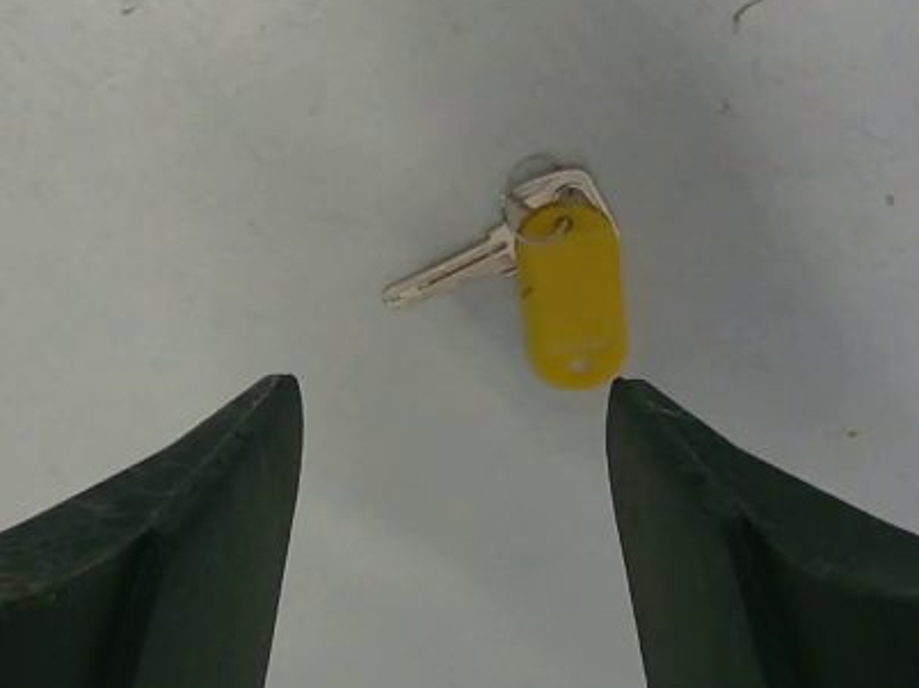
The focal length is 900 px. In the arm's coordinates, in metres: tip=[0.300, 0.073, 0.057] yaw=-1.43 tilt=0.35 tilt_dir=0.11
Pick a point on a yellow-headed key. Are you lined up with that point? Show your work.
Yellow-headed key: pixel (568, 296)
Where the gripper would land: (451, 244)
Offset right in the picture ≈ 0.026 m
Offset up in the picture ≈ -0.010 m
Picture right, in the arm's axes = (cos(yaw), sin(yaw)) = (cos(-1.43), sin(-1.43)) = (0.140, -0.990)
Picture up, in the arm's axes = (-sin(yaw), cos(yaw)) = (0.990, 0.140)
Move = offset right × picture right + offset up × picture up = 0.026 × (0.140, -0.990) + (-0.010) × (0.990, 0.140) = (-0.006, -0.027) m
New position = tip + move = (0.300, 0.073) + (-0.006, -0.027) = (0.294, 0.046) m
Distance to move = √((-0.006)² + (-0.027)²) = 0.028 m
Lined up (within 0.02 m)? 0.028 ≥ 0.02, so no
